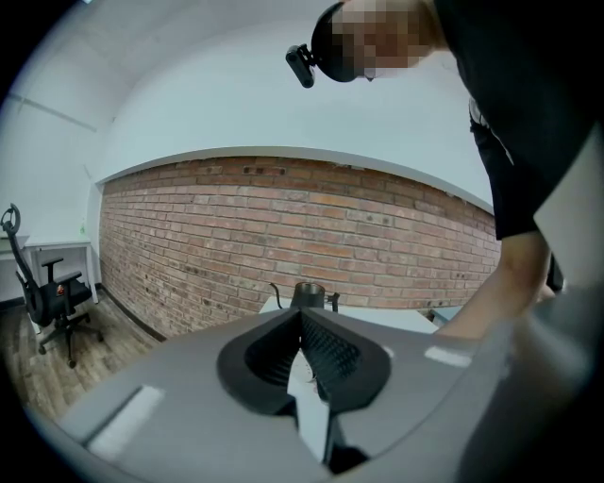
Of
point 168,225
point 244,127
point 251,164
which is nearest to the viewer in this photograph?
point 244,127

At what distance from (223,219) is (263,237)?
24.3 cm

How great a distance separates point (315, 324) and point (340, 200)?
2.060 ft

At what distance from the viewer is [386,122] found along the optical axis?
0.466 metres

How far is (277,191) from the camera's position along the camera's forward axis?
65.8 centimetres

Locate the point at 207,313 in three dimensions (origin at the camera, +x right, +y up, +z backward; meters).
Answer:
(-0.561, -0.438, -0.712)

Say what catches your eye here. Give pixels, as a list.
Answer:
- office chair (57,303)

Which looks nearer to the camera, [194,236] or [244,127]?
[244,127]

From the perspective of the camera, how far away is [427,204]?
1.978ft

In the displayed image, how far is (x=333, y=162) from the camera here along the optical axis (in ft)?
2.070

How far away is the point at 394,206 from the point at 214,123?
0.977 meters

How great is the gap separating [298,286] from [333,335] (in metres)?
0.417

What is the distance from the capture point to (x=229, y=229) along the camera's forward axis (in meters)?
0.681

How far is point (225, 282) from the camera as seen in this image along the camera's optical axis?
0.693m

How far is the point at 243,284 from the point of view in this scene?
68.5 cm

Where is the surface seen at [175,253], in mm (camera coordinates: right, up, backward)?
(-777, -78, -714)

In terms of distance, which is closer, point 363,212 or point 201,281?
point 363,212

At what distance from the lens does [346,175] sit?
630mm
